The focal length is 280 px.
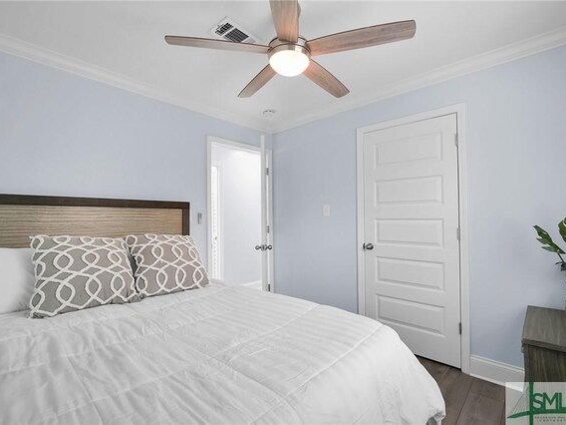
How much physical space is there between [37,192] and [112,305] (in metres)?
1.09

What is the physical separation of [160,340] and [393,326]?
213 centimetres

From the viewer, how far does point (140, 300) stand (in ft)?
5.68

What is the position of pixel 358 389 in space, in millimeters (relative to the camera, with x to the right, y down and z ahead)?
(260, 609, 968)

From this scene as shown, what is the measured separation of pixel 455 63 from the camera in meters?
2.18

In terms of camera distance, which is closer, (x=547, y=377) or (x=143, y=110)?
(x=547, y=377)

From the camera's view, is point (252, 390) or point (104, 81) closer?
point (252, 390)

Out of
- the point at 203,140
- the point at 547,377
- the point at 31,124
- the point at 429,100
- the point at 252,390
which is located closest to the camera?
the point at 252,390

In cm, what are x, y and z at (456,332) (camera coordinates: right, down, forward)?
(139, 96, 223)

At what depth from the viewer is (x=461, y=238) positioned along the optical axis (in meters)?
2.20

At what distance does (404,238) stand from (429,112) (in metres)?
1.11

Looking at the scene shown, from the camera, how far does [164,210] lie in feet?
8.67

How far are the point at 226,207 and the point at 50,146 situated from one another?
2676mm

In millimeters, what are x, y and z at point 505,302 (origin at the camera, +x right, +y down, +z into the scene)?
(1622, 656, 2021)

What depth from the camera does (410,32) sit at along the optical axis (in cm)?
132

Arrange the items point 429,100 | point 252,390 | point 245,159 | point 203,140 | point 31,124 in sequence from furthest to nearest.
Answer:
point 245,159 → point 203,140 → point 429,100 → point 31,124 → point 252,390

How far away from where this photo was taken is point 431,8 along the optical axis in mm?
1613

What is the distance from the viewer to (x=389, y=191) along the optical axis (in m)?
2.61

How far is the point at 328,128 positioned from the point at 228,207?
2.24 m

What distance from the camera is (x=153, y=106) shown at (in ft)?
8.64

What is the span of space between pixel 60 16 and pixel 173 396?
7.07 feet

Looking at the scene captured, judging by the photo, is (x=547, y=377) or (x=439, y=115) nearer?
(x=547, y=377)

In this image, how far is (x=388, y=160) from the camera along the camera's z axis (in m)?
2.61
